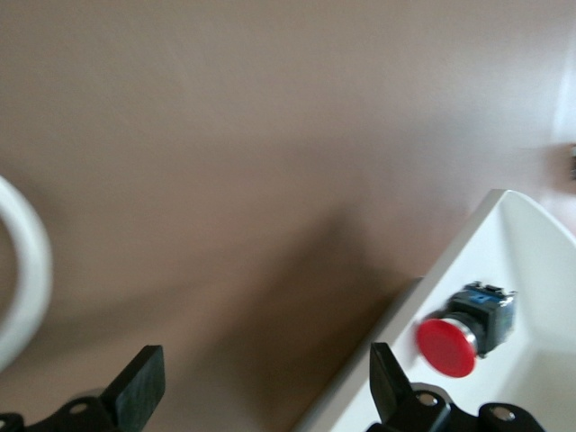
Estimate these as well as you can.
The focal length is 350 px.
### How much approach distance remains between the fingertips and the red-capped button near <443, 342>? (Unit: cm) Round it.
Estimated 6 cm.

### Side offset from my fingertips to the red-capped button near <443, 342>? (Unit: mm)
Probably 111 mm right.

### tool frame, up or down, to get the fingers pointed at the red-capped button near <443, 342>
It's down.

